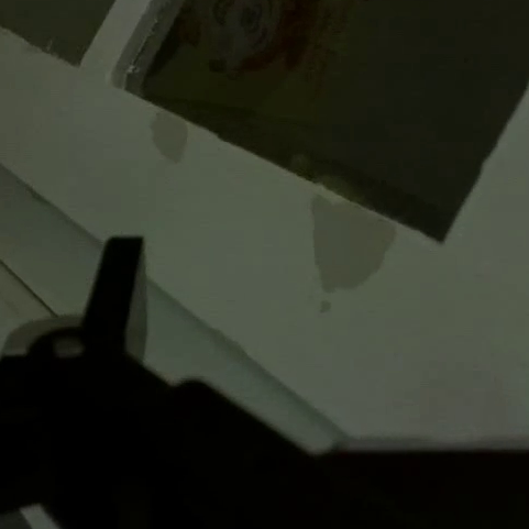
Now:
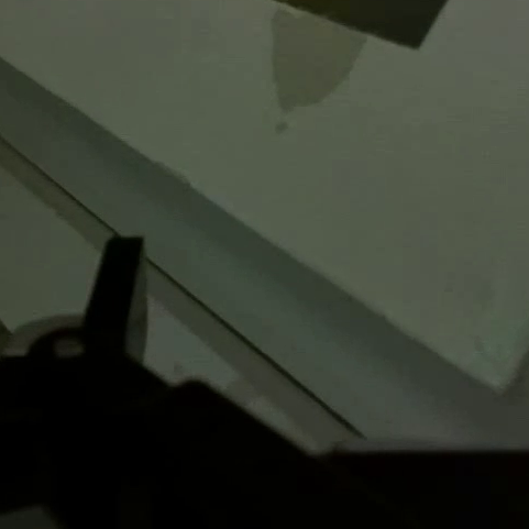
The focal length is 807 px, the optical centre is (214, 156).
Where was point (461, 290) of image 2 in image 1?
hidden
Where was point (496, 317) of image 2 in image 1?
hidden
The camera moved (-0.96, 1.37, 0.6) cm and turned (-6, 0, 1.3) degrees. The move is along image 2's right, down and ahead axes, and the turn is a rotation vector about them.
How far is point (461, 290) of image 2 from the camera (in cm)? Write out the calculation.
Same point in image 1: hidden, so can't triangulate
Depth: about 17.0 cm
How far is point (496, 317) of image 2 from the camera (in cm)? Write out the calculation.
Same point in image 1: hidden, so can't triangulate
Depth: about 16.4 cm
